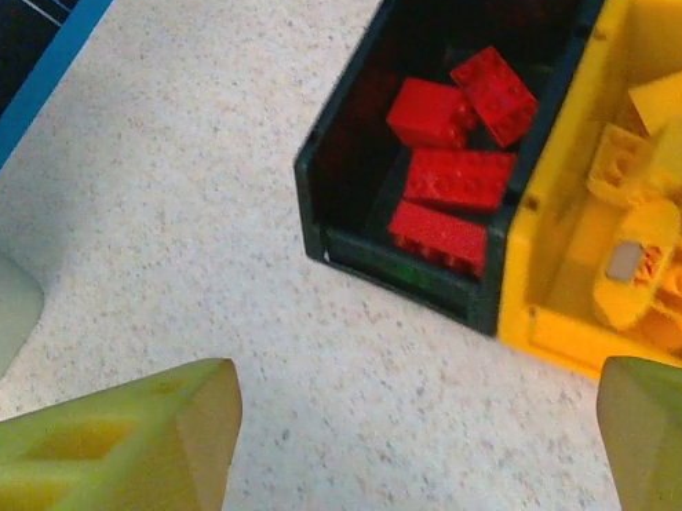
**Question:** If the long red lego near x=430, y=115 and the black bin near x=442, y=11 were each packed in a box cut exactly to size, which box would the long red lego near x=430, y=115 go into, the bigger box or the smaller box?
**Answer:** The smaller box.

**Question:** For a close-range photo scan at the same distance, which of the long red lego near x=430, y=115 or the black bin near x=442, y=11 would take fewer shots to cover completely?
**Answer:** The long red lego.

